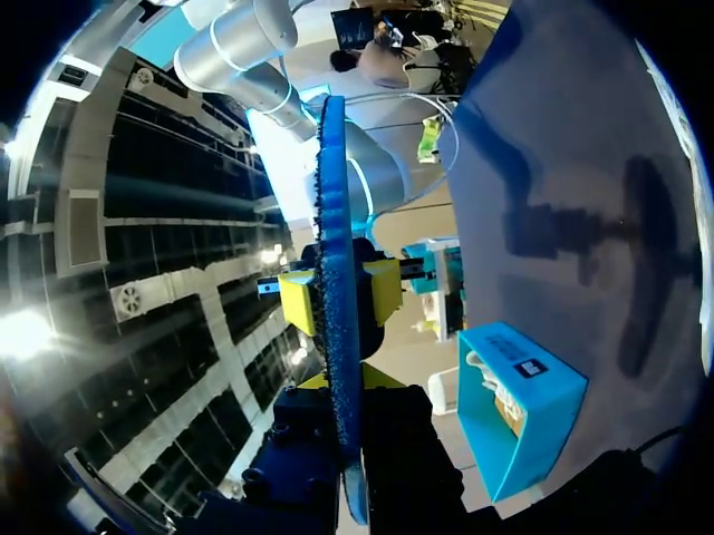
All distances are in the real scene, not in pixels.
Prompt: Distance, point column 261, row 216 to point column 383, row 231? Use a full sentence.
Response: A string stretched from point column 261, row 216 to point column 383, row 231 would measure 4.90 m.

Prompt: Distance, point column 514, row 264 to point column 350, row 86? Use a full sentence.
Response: A string stretched from point column 514, row 264 to point column 350, row 86 would measure 1.99 m.

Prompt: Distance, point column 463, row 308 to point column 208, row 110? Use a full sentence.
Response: A string stretched from point column 463, row 308 to point column 208, row 110 would measure 6.73 m.

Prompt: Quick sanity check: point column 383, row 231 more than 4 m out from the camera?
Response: no

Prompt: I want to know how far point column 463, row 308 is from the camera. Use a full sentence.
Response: The distance from the camera to point column 463, row 308 is 1.67 m.

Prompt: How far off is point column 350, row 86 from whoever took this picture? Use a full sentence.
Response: From the viewpoint of this photo, point column 350, row 86 is 1.58 m away.

